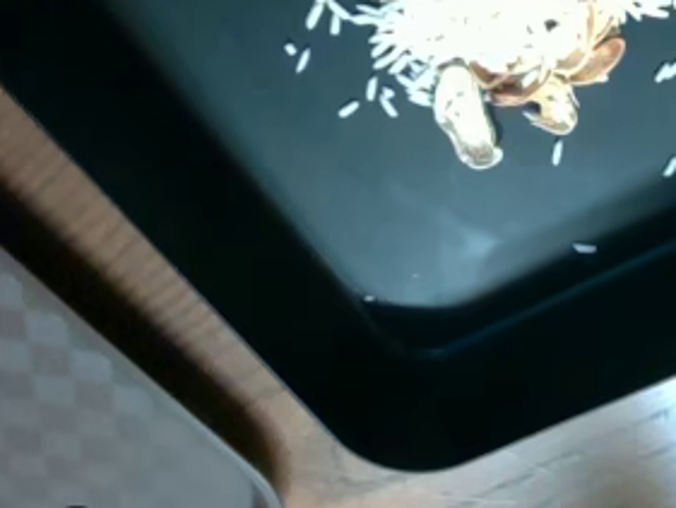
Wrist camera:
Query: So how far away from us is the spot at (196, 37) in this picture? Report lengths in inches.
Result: 7.9 in.
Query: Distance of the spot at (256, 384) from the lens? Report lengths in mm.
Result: 263 mm.
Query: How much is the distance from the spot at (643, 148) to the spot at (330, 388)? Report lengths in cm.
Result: 10.5 cm.
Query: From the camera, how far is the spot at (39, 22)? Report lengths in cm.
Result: 18.5 cm.
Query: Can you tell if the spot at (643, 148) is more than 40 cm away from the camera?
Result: No.
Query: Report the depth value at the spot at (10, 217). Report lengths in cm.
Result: 24.1 cm.
